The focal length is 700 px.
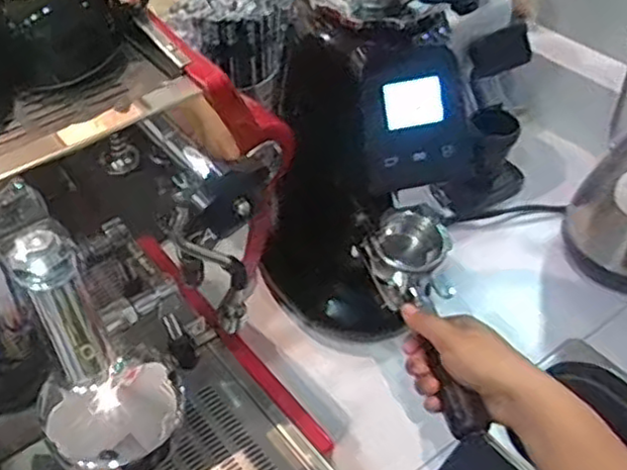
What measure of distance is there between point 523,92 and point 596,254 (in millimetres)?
292

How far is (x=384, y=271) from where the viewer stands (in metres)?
0.670

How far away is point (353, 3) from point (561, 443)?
384 mm

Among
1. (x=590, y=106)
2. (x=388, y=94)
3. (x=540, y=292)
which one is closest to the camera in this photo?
(x=388, y=94)

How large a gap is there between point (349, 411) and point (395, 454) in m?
0.060

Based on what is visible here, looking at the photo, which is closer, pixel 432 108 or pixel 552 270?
pixel 432 108

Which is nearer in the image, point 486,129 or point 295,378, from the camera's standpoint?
point 295,378

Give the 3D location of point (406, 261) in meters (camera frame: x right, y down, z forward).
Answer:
(0.084, 0.026, 0.682)

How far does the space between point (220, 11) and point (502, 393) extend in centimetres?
51.5

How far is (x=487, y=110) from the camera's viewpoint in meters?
0.902

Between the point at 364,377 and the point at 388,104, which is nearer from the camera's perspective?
the point at 388,104

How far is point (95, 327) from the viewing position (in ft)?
1.430

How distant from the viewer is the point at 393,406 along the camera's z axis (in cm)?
72.7

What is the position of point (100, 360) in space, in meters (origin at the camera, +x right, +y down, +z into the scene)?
(-0.139, 0.082, 0.440)

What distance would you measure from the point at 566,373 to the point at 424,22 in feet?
1.309

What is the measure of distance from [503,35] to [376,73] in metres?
0.298

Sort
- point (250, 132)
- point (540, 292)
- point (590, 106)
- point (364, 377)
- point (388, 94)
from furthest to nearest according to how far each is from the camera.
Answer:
1. point (590, 106)
2. point (540, 292)
3. point (364, 377)
4. point (388, 94)
5. point (250, 132)

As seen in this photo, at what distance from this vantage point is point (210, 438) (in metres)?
0.589

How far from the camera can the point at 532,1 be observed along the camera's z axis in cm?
99.9

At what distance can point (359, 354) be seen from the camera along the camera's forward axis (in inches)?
30.50

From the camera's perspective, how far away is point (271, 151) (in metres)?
0.556

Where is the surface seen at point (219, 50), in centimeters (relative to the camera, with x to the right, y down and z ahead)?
(-11.1, -21.2, 81.7)

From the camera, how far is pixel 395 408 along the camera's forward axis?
72.6cm
